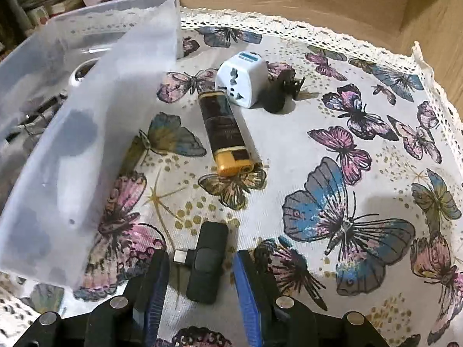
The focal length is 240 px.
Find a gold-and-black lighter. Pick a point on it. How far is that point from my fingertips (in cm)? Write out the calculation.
Where the fingertips would meet: at (201, 265), depth ~ 12.9 cm
Gold-and-black lighter: at (225, 133), depth ~ 15.7 cm
Forward = object depth - fingertip depth = 15.7 - 12.9 = 2.8 cm
Right of the fingertips ~ 1.7 cm
Down from the fingertips ~ -8.1 cm
Distance = sqrt(forward**2 + right**2 + down**2) = sqrt(2.8**2 + 1.7**2 + (-8.1)**2) = 8.7 cm
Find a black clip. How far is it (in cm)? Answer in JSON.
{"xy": [281, 93], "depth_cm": 17.3}
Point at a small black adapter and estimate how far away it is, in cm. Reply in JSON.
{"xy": [208, 266], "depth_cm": 12.0}
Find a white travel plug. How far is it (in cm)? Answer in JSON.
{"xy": [243, 77], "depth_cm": 15.9}
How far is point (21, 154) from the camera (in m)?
0.176
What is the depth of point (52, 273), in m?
0.096
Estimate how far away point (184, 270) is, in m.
0.124
